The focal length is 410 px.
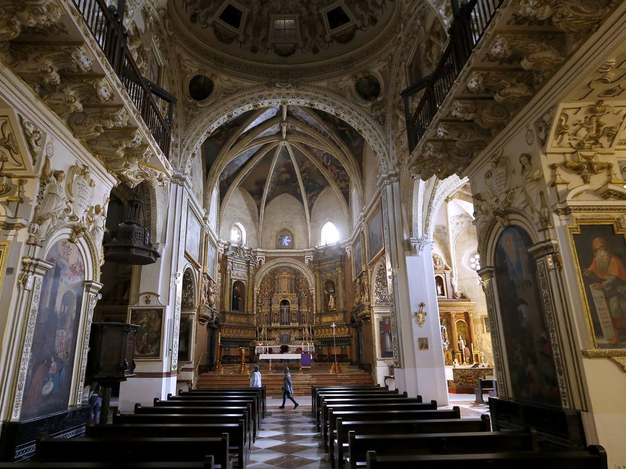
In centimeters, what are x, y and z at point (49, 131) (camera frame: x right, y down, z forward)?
(-389, -152, 590)

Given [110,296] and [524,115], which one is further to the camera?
[110,296]

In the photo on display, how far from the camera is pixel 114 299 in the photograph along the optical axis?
1918 cm

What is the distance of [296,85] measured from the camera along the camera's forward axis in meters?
17.1

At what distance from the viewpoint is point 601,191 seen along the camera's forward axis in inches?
236

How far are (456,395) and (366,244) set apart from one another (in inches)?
308

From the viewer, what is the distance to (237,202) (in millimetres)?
27882

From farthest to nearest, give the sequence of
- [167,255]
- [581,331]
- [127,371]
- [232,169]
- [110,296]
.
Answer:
[232,169] → [110,296] → [167,255] → [127,371] → [581,331]

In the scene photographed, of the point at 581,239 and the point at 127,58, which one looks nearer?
the point at 581,239

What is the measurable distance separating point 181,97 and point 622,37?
47.5ft

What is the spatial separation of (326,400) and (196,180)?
12970 mm

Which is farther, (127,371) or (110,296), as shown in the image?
(110,296)

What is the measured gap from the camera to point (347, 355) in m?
24.9

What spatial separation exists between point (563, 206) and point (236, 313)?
2248 centimetres

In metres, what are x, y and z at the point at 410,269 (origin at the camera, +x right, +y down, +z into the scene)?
(3.27, 1.20, 14.26)

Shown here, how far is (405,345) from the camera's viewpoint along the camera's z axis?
13.7 meters

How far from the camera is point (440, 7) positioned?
8.40 meters

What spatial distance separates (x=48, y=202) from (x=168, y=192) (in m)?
9.31

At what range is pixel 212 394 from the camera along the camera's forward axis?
1081 centimetres

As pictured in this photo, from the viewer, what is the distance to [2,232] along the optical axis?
533 centimetres

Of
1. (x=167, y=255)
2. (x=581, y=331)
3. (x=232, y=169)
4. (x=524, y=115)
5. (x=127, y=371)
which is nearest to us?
(x=581, y=331)

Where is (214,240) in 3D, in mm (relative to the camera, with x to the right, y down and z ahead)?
(-5673, 354, 23337)

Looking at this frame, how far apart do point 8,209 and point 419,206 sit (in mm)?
11980
